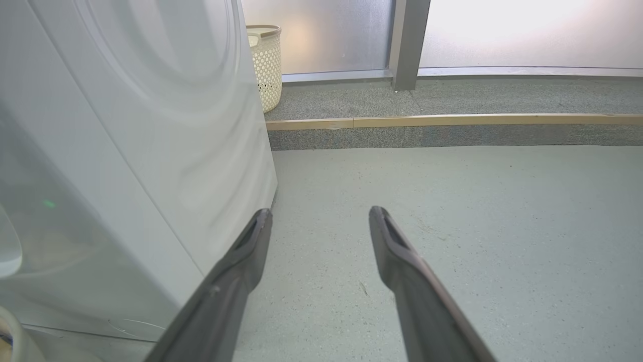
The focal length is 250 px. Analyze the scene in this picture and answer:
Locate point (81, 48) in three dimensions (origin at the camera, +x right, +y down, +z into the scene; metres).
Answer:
(-0.172, -0.094, 0.171)

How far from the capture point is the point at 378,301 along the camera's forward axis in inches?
19.25

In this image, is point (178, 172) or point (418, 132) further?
point (418, 132)

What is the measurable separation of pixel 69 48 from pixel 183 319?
0.701 feet

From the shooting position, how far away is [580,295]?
0.468 m

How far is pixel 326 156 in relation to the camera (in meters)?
0.901

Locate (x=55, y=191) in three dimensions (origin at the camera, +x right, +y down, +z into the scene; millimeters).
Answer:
(-186, 10, 167)

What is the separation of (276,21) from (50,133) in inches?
40.97

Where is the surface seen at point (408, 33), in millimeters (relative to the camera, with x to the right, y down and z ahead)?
(318, -517, 875)

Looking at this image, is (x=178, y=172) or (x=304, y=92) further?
(x=304, y=92)

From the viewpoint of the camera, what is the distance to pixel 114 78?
201 millimetres

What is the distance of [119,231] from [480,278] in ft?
2.027

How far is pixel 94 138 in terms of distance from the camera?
0.611 ft

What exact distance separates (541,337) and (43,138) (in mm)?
706

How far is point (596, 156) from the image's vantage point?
0.816 metres

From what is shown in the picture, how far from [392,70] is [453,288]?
2.795ft

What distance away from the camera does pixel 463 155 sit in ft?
2.811

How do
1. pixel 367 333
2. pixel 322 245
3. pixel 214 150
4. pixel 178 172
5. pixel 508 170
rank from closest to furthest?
1. pixel 178 172
2. pixel 214 150
3. pixel 367 333
4. pixel 322 245
5. pixel 508 170

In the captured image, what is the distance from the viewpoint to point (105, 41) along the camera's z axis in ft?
0.624

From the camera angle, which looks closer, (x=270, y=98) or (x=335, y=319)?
(x=335, y=319)

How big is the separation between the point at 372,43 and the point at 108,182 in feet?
3.621

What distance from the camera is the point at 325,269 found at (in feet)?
1.802

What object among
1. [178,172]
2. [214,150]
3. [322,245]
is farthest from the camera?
[322,245]
